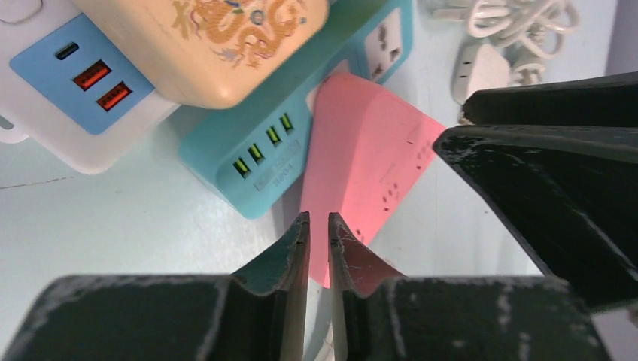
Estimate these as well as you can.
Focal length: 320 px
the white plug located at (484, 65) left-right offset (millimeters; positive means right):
153
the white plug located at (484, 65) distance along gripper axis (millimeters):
193
